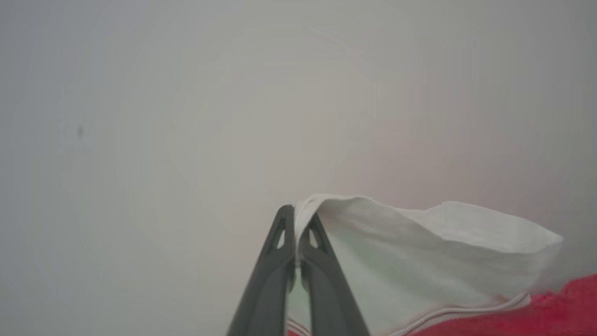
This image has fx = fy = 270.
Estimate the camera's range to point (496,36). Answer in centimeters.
Around 30.1 centimeters.
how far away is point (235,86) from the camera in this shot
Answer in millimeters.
The camera is 328 millimeters from point (235,86).
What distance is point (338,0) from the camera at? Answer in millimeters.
Its depth is about 318 millimeters.
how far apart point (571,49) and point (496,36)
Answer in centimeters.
9.9 centimeters or so.
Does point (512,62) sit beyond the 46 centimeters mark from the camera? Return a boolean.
False
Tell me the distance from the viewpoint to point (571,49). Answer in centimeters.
That's 30.3 centimeters.
